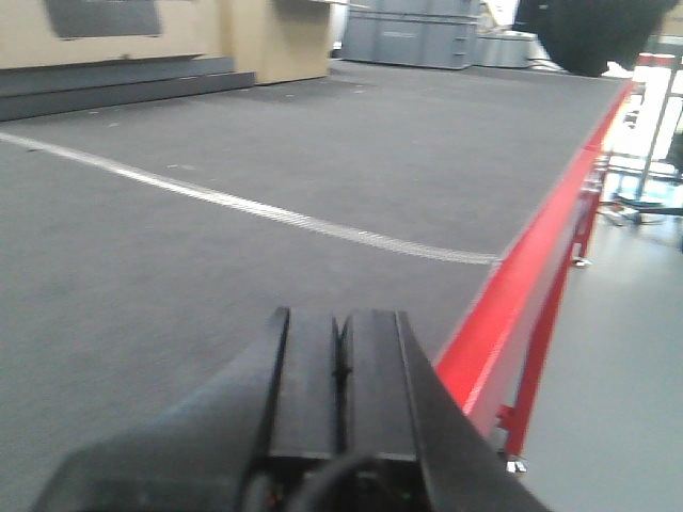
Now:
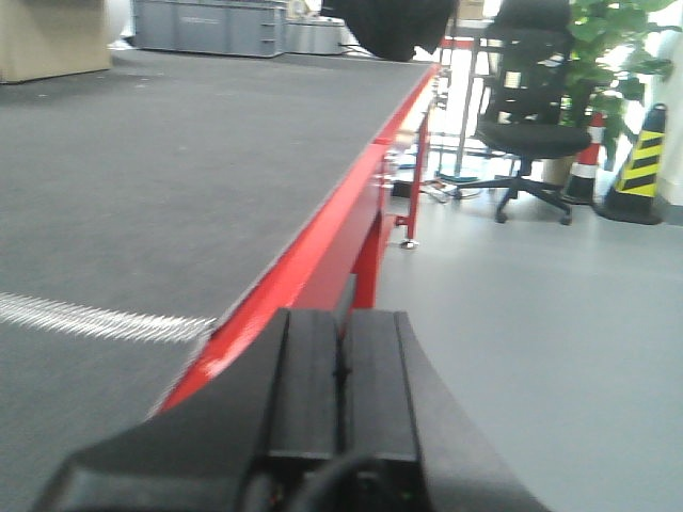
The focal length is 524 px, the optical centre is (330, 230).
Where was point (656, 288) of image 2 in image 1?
out of view
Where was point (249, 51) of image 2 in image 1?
[439, 63]
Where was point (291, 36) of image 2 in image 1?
[480, 50]
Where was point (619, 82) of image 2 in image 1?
out of view
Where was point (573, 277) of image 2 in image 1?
out of view
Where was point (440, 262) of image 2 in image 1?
[609, 283]
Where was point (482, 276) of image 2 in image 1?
[656, 303]
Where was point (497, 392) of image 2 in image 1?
[655, 411]
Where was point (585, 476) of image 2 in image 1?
out of view
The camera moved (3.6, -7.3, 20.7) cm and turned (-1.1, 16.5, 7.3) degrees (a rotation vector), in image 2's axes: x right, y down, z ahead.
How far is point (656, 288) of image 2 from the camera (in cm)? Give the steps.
Match in image 1: out of view, so can't triangulate
Estimated depth ≈ 217.8 cm
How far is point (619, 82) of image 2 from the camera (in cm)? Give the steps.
Match in image 1: out of view, so can't triangulate
Estimated depth ≈ 305.3 cm
